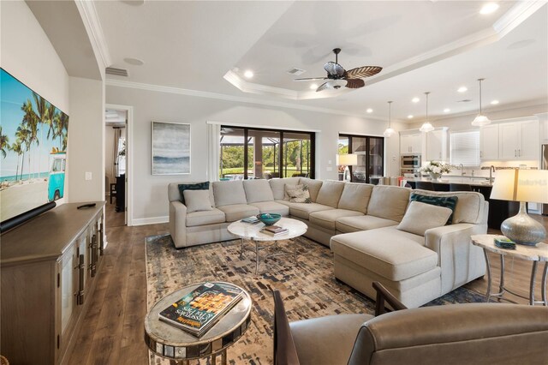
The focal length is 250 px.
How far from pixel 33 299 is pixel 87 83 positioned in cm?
331

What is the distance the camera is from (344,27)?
10.5 feet

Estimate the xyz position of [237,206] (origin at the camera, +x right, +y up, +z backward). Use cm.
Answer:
(-64, -41, -445)

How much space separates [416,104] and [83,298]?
7933 mm

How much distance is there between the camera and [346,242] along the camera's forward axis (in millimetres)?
2486

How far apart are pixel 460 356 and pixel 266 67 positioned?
475 cm

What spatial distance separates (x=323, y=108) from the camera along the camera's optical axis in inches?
286

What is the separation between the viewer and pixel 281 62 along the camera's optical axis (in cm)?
436

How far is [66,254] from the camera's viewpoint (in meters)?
1.57

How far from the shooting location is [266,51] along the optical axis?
154 inches

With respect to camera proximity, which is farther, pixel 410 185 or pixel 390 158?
pixel 390 158

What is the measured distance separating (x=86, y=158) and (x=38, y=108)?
1.61 metres

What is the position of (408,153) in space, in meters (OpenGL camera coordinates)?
(4.78, 1.02, -9.00)

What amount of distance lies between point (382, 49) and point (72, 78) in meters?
4.45

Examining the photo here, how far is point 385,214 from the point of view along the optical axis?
347cm

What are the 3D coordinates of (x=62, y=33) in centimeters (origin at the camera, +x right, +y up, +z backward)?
(-207, 146, -248)

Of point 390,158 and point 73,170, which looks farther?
point 390,158

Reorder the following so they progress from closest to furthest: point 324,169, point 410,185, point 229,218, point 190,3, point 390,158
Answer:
point 190,3 < point 229,218 < point 410,185 < point 324,169 < point 390,158

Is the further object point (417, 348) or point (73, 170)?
point (73, 170)

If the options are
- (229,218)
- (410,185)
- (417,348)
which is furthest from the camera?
(410,185)

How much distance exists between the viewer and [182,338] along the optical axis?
102cm

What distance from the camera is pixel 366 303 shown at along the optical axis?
2238 mm

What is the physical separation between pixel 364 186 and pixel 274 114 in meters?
3.49
